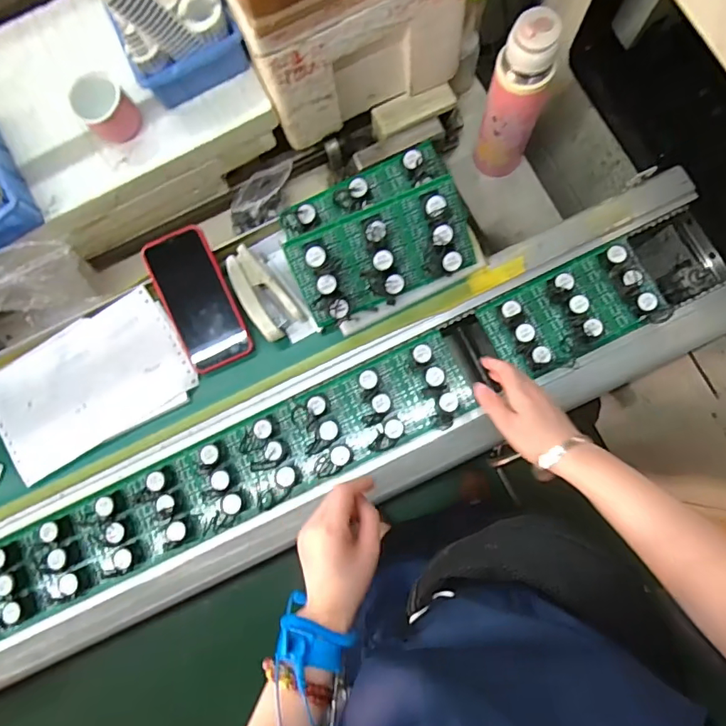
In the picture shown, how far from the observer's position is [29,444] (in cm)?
59.1

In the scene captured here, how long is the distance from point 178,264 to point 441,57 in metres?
0.425

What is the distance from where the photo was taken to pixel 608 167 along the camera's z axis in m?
0.717

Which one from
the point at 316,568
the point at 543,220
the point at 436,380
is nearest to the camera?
the point at 316,568

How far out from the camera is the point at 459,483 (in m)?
1.254

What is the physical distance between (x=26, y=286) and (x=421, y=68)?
0.562m

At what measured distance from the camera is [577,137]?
29.74 inches

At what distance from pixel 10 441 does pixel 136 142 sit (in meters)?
0.393

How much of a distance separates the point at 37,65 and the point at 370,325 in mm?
557

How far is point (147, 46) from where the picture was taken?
0.535 m

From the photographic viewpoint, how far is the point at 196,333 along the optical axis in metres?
0.589

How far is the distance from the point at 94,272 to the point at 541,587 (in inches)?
26.93

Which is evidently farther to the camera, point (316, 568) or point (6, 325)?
point (6, 325)

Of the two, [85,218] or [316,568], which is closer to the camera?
[316,568]

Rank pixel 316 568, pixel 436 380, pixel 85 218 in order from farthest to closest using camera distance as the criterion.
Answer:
pixel 85 218, pixel 436 380, pixel 316 568

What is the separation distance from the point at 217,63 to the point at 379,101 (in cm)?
21.6

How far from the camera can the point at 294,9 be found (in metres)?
0.480

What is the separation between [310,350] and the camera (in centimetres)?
60.8

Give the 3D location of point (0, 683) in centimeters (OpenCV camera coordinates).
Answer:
(-42.6, 37.6, 58.3)

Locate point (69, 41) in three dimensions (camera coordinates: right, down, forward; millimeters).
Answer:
(-383, -421, 649)

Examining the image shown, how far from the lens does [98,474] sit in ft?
1.940

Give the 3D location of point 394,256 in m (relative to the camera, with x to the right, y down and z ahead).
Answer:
(0.035, -0.121, 0.564)

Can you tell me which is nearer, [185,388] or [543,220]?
[185,388]
